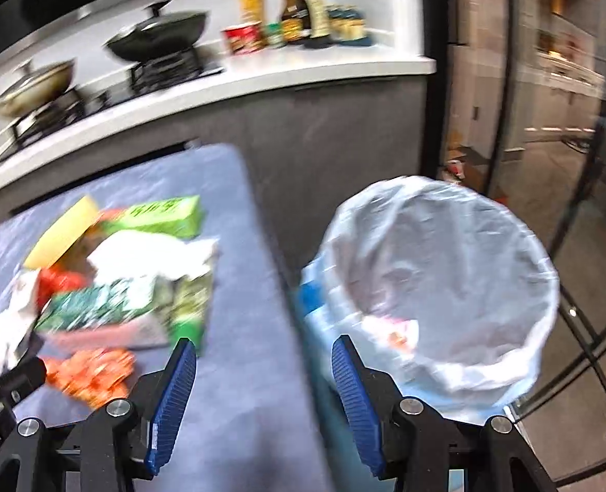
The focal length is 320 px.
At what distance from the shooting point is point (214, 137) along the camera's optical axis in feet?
2.352

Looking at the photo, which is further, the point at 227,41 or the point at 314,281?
the point at 227,41

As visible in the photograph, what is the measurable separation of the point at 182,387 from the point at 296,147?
0.770m

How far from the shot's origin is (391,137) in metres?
0.862

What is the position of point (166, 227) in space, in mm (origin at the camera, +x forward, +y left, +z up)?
(323, 146, 21)

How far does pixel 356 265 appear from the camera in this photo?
0.395m

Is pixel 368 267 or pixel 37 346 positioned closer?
pixel 37 346

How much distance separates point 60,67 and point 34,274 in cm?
81.0

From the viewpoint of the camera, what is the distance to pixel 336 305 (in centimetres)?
25.7

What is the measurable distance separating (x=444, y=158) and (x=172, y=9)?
109.2cm

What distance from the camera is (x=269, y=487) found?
0.509 ft

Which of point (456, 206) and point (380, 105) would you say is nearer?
point (456, 206)

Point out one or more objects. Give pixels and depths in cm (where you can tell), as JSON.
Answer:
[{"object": "plastic-lined blue bin", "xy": [443, 281], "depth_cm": 43.7}, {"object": "reflective floor", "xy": [597, 384]}]

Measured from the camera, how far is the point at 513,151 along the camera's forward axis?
6.107 ft

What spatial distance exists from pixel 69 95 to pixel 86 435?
3.879 feet

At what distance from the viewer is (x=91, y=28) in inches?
31.05

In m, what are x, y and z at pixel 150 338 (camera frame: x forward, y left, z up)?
(0.223, 0.119, -0.072)

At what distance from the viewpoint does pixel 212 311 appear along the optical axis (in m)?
0.262
